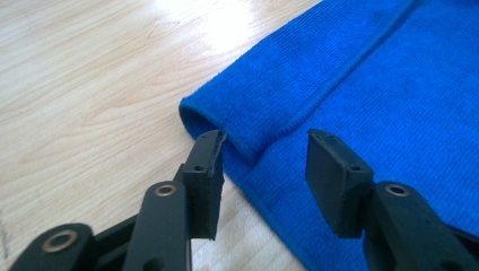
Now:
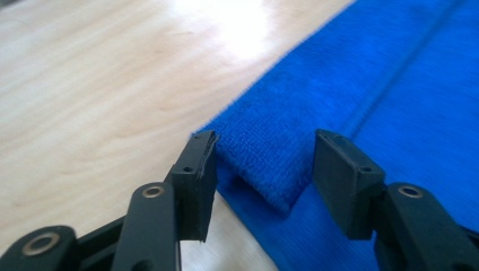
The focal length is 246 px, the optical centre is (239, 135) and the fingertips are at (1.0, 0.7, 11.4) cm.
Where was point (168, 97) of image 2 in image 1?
[158, 74]
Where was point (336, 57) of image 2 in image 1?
[304, 49]
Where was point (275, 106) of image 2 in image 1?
[252, 78]
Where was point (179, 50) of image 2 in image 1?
[167, 36]
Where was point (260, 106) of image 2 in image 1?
[240, 77]
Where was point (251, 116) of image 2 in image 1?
[232, 84]
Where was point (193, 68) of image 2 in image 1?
[181, 51]
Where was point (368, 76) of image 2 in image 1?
[330, 66]
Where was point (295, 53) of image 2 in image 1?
[272, 39]
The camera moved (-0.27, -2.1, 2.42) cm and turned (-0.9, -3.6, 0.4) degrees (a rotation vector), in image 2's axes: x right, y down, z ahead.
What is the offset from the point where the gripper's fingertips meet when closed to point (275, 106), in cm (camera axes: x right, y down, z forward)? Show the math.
Same point in image 1: (252, 78)
Lens distortion: small
Without the rotation = (252, 78) rotated by (0.9, 3.6, -0.4) degrees = (267, 73)
Disparity in y = 73 − 106 = -33 px
Pixels from centre = 73 − 135 = -62 px
Depth = (focal length × move down − pixels from centre × move ahead) / disparity = (246 × (-2.1) − (-62) × 2.42) / (-33) = (-516.6 − (-150.04)) / (-33) = -366.56 / (-33) = 11.1 cm
Right of the camera = (x − centre x) × depth / focal length = (275 − 239) × 11.1 / 246 = 1.6 cm
Down from the camera = (y − centre y) × depth / focal length = (106 − 135) × 11.1 / 246 = -1.3 cm
From the fingertips = (right, down, depth) − fingertips = (1.6, -1.3, 11.1) − (1.0, 0.7, 11.4) = (0.6, -2.0, -0.3) cm
Between the fingers? no
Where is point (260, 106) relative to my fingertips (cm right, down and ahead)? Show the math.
Same point in image 1: (240, 77)
Lens distortion: small
Without the rotation = (240, 77) rotated by (0.9, 3.6, -0.4) degrees = (255, 73)
Disparity in y = 73 − 106 = -33 px
Pixels from centre = 73 − 135 = -62 px
Depth = (focal length × move down − pixels from centre × move ahead) / disparity = (246 × (-2.1) − (-62) × 2.42) / (-33) = (-516.6 − (-150.04)) / (-33) = -366.56 / (-33) = 11.1 cm
Right of the camera = (x − centre x) × depth / focal length = (260 − 239) × 11.1 / 246 = 0.9 cm
Down from the camera = (y − centre y) × depth / focal length = (106 − 135) × 11.1 / 246 = -1.3 cm
From the fingertips = (right, down, depth) − fingertips = (0.9, -1.3, 11.1) − (1.0, 0.7, 11.4) = (-0.1, -2.0, -0.3) cm
Between the fingers? no
